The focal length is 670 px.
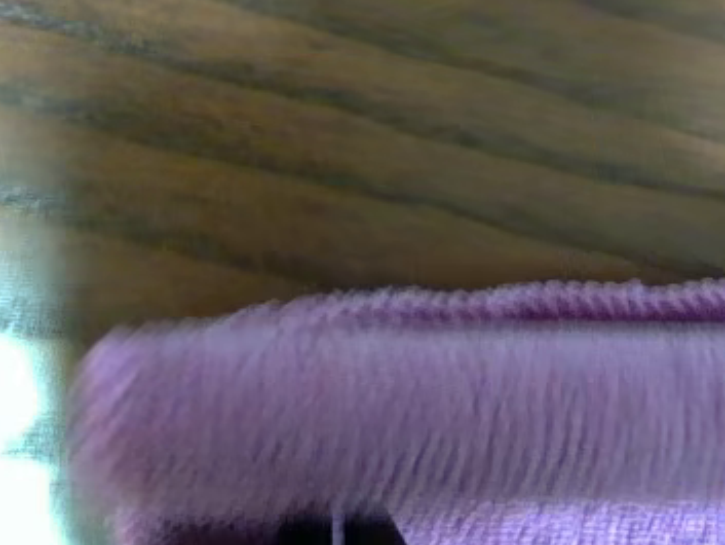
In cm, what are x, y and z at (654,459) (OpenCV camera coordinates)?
(4.1, 2.6, 9.4)

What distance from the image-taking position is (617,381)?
9.2 centimetres

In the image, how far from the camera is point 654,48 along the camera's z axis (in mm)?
97

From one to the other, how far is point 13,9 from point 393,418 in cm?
6.8

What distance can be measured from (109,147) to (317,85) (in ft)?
0.091

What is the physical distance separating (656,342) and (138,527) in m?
0.076

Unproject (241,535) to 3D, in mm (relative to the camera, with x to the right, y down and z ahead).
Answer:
(-16, 35, 88)

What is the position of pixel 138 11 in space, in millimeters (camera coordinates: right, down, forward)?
(-28, -32, 82)

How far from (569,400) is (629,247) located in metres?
0.028

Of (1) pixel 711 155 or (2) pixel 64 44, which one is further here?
(1) pixel 711 155

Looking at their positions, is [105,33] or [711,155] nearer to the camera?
[105,33]

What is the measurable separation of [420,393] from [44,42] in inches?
2.51

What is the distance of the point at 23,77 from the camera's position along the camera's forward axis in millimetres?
80

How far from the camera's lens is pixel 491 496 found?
0.301ft

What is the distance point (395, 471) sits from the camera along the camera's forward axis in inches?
3.40

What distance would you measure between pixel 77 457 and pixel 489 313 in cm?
6.2

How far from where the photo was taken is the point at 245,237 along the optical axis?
0.090 meters

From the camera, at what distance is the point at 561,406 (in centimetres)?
9.0

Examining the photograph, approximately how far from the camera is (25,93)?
3.18 inches

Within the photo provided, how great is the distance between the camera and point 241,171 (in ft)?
0.290
